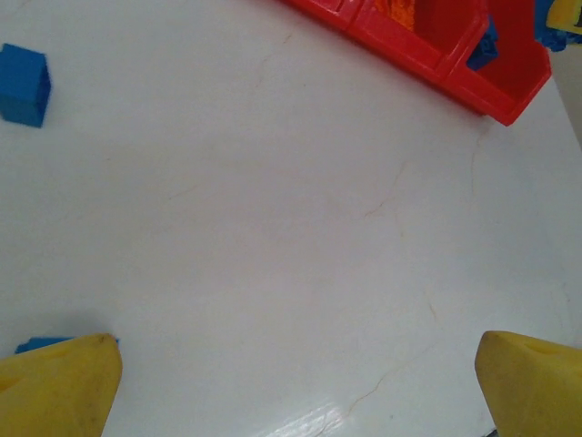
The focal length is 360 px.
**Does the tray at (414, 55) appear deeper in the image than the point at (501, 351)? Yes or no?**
yes

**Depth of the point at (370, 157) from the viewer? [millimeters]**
341mm

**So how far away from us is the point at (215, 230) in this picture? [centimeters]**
25.1cm

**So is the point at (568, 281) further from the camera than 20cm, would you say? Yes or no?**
yes

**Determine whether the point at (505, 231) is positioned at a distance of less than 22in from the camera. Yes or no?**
yes

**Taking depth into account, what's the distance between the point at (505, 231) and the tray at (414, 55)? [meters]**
0.227m

